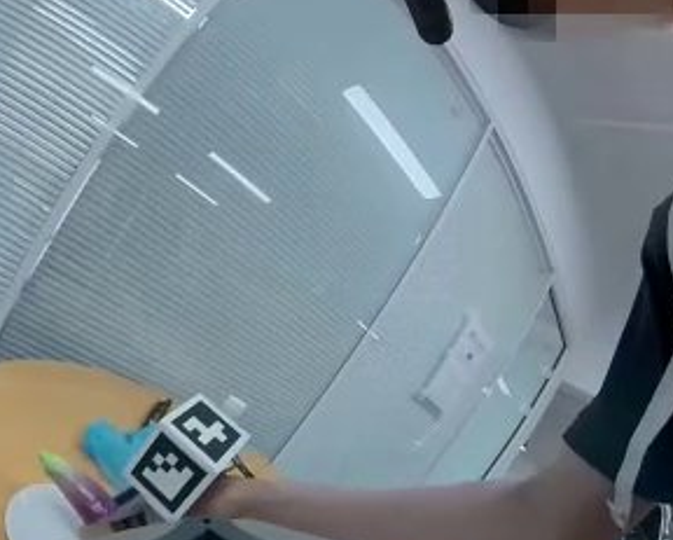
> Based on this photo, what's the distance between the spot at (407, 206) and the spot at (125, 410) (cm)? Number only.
121
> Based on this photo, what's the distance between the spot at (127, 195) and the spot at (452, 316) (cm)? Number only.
146
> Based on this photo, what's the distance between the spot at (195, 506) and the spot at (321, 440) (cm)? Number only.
125
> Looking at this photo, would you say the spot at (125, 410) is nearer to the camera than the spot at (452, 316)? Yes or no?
yes
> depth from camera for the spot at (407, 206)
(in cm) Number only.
143
